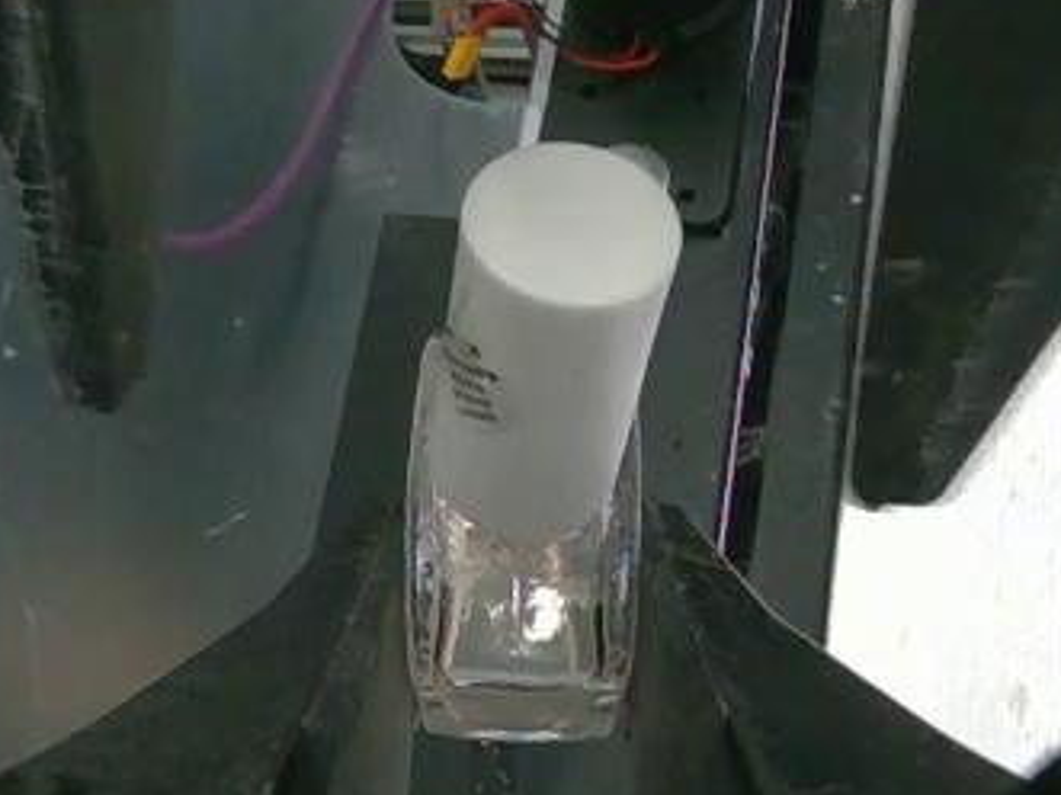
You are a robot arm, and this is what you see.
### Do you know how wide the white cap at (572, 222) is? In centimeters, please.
1.5 centimeters

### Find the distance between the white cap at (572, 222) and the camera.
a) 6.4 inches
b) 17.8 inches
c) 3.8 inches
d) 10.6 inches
c) 3.8 inches

